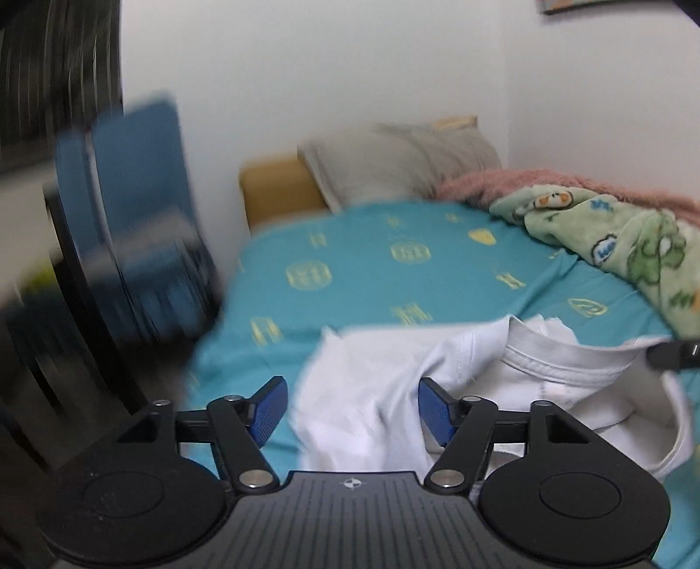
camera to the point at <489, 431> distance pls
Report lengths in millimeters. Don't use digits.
Seventy-nine millimetres.
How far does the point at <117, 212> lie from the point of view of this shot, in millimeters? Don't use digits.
Nine hundred twenty-three millimetres.
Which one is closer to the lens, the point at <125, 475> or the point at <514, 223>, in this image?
The point at <125, 475>.
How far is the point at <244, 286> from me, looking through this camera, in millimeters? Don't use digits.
Five hundred eighty-one millimetres.
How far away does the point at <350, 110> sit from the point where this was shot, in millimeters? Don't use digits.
One thousand eighteen millimetres.
